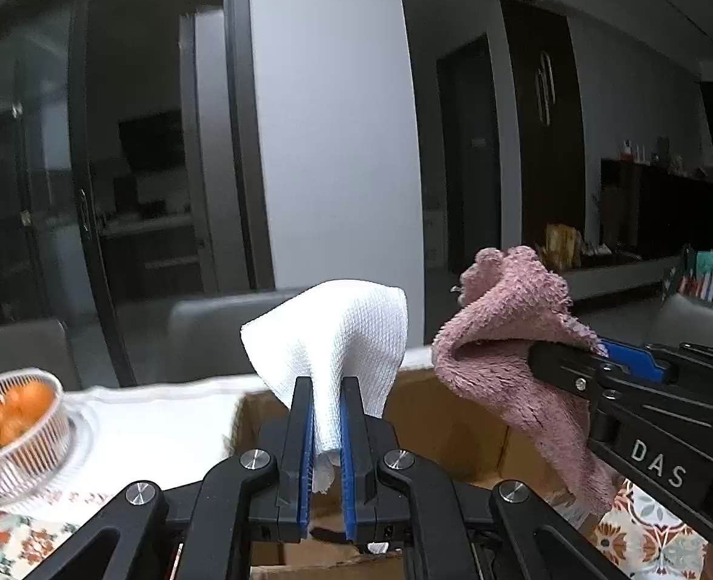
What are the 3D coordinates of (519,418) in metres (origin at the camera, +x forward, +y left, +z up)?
(0.150, -0.075, -0.057)

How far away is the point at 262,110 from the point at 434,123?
8.492 feet

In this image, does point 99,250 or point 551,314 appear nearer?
point 551,314

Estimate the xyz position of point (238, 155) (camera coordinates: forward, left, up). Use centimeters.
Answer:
(121.9, 41.2, 48.0)

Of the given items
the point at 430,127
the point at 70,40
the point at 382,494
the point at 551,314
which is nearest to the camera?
the point at 382,494

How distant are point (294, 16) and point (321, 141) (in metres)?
0.51

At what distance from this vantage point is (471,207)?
3.10m

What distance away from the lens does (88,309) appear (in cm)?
132.0

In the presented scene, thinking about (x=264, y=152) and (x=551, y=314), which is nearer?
(x=551, y=314)

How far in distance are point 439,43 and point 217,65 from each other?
2578 mm

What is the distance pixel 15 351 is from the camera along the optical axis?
0.48 m

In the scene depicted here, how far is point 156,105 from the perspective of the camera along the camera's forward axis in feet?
8.81

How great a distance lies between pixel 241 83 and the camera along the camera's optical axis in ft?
3.69

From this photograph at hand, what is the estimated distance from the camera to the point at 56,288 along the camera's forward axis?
1.25 meters

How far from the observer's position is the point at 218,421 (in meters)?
0.45

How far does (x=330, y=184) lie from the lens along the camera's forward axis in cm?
129.3

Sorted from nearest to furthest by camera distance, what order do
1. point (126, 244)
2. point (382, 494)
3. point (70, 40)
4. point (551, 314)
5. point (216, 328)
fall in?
point (382, 494) < point (551, 314) < point (216, 328) < point (70, 40) < point (126, 244)

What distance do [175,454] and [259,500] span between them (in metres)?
0.40

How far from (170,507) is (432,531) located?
54 millimetres

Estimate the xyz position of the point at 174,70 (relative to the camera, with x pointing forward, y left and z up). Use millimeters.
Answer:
(2600, 1570, 1969)

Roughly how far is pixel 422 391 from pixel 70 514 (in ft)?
1.29

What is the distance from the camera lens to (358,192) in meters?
1.32

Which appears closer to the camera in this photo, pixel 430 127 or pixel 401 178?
pixel 401 178
